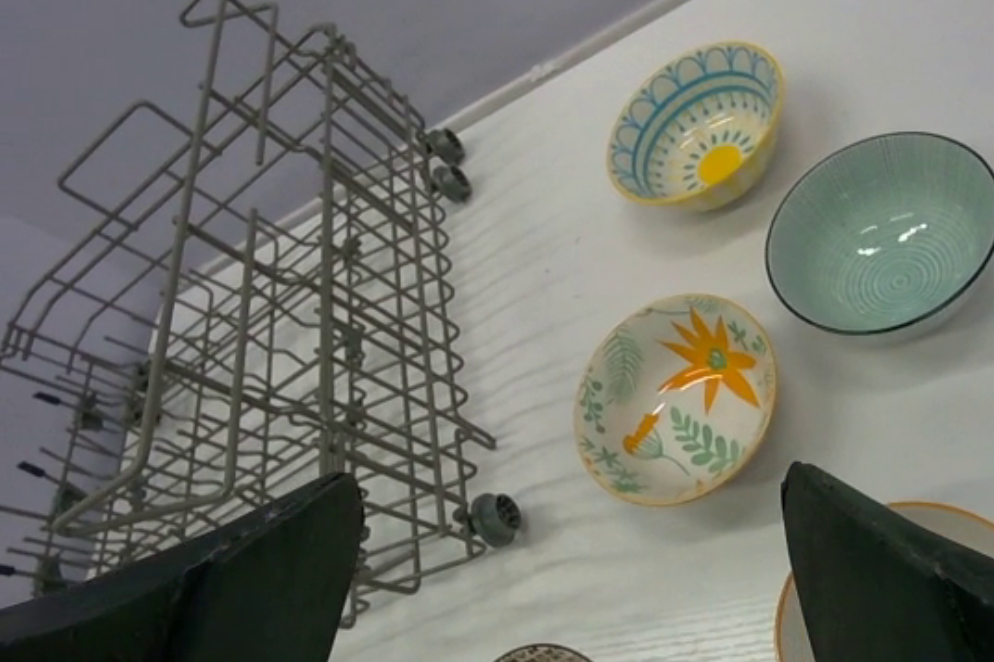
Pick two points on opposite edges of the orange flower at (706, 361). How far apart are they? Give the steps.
True size: about 4.8 cm
Edge pixels: (704, 326), (710, 407)
Size in the image = sqrt((710 - 704)^2 + (407 - 326)^2) = 81 px
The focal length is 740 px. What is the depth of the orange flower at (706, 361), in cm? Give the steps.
Distance from the camera = focal length * true size / size in the image = 740 * 4.8 / 81 = 43.9 cm
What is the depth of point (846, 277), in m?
0.395
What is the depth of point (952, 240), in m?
0.365
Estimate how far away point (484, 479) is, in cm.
51.7
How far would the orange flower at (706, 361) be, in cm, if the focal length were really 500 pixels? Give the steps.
Distance from the camera = focal length * true size / size in the image = 500 * 4.8 / 81 = 29.6 cm
